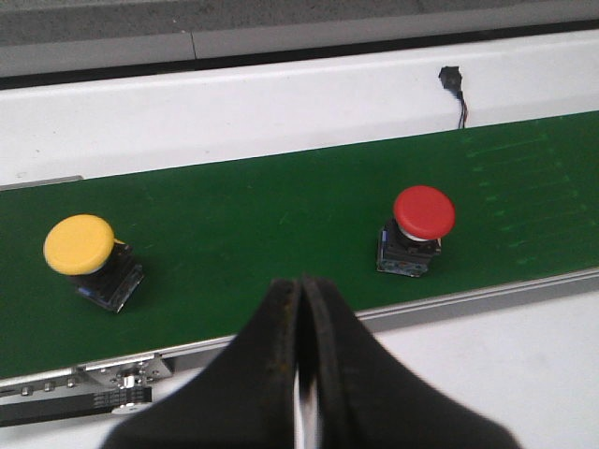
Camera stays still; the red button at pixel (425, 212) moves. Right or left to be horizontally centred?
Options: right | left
left
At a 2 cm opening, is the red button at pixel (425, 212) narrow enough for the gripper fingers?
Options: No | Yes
No
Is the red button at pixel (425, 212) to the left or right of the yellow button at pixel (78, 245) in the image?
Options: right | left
right
